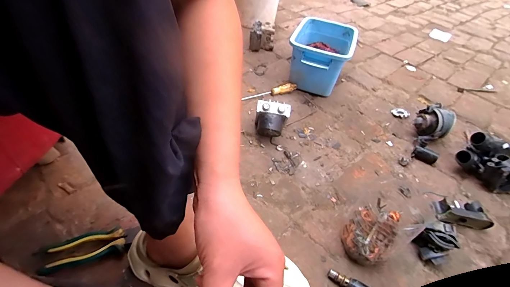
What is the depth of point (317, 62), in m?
0.865
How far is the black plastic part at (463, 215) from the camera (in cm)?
59.4
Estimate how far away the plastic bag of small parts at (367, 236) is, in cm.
49.7
